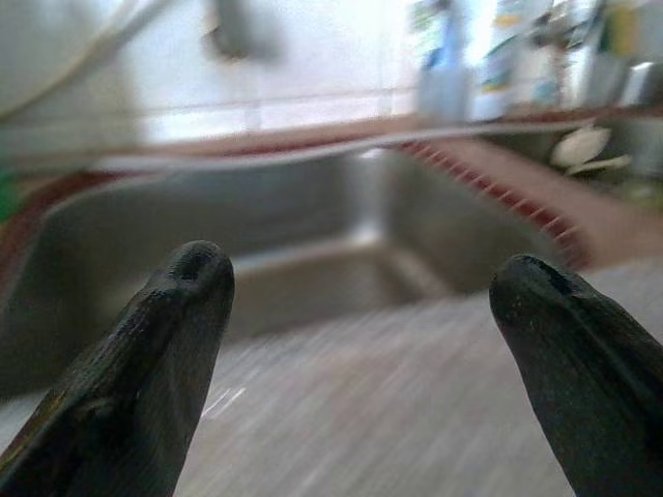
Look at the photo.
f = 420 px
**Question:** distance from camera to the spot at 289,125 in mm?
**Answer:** The camera is 564 millimeters from the spot at 289,125.

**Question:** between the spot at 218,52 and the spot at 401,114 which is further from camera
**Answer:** The spot at 401,114 is more distant.

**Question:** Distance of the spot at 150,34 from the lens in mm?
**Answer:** The spot at 150,34 sits about 454 millimeters away.

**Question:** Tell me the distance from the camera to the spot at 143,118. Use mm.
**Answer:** Its depth is about 490 millimeters.

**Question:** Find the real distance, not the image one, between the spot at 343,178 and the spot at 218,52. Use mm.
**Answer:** Around 209 millimeters.

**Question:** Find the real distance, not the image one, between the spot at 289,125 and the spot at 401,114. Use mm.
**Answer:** Around 172 millimeters, point to point.

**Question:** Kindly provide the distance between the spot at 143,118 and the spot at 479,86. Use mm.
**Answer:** About 429 millimeters, straight-line.

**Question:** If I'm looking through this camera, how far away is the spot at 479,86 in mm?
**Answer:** 557 millimeters.

